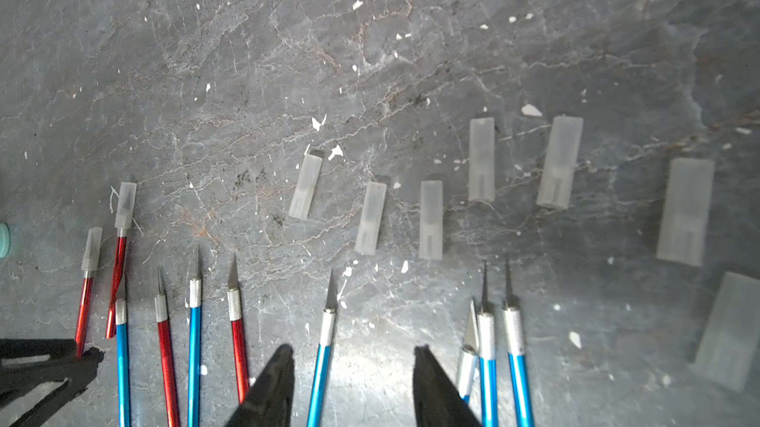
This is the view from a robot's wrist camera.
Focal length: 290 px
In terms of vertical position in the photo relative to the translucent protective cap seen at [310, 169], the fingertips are further down.
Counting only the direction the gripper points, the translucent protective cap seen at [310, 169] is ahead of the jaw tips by 11.4 cm.
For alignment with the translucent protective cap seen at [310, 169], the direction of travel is left.
